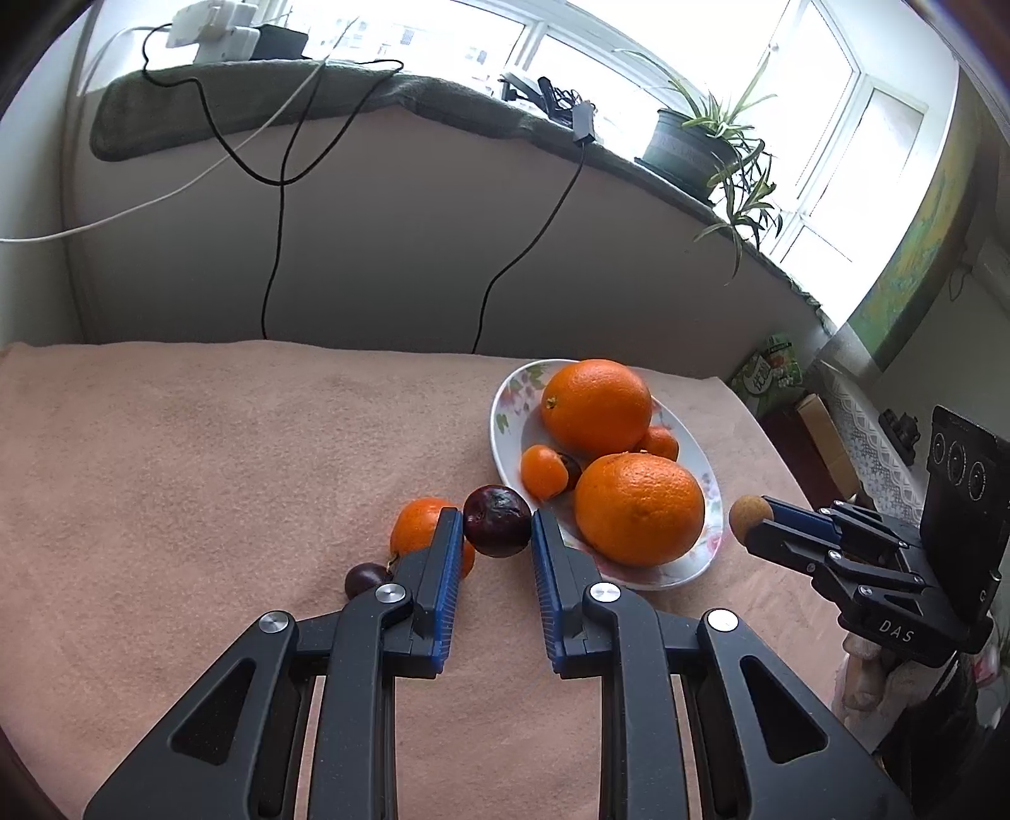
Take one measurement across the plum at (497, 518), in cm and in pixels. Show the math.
True size ≈ 2.4 cm
Endpoints: (497, 485), (497, 557)
Apparent size = 557 - 485 = 72 px
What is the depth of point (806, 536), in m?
0.136
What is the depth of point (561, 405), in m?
0.232
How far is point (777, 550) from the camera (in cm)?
14.4
